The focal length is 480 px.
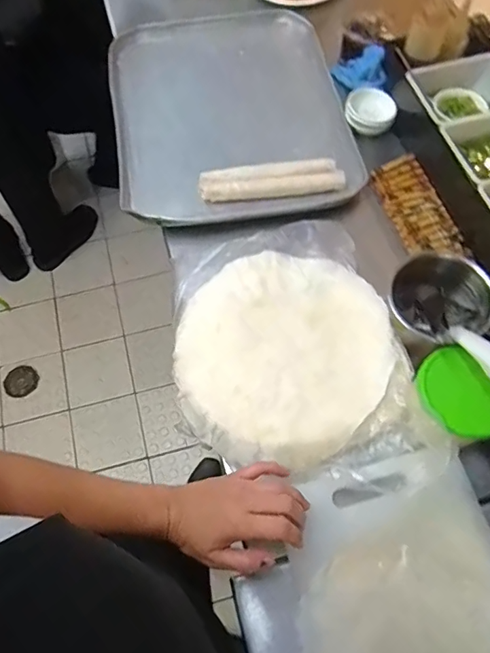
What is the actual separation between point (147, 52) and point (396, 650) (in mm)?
934

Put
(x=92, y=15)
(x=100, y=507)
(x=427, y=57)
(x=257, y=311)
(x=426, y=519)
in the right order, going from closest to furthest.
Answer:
(x=100, y=507)
(x=426, y=519)
(x=257, y=311)
(x=427, y=57)
(x=92, y=15)

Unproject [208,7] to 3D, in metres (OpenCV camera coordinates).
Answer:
(-0.070, -0.595, 0.932)

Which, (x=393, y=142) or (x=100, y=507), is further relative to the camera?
(x=393, y=142)

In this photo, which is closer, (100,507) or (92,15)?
(100,507)

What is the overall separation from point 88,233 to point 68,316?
32.3 centimetres

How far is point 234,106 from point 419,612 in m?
0.75

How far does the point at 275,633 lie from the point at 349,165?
0.64 meters

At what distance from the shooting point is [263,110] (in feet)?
2.65

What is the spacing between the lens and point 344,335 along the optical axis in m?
0.57

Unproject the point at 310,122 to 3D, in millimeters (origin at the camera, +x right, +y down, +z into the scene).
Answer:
(103, -324, 793)

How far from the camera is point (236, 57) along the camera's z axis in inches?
33.53

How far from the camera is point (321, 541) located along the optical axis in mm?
497

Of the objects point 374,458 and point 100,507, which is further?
point 374,458

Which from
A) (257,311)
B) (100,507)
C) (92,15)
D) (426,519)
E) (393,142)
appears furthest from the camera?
(92,15)

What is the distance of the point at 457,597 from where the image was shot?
47.9 cm

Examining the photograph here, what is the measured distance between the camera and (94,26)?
1.58m

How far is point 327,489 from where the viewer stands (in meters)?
0.52

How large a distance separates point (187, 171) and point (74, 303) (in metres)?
0.98

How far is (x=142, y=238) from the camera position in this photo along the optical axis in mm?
1651

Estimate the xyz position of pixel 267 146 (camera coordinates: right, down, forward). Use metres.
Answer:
(0.034, -0.284, 0.785)

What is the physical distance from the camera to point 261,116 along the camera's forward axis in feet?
2.63

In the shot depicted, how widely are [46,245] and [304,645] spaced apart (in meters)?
1.54
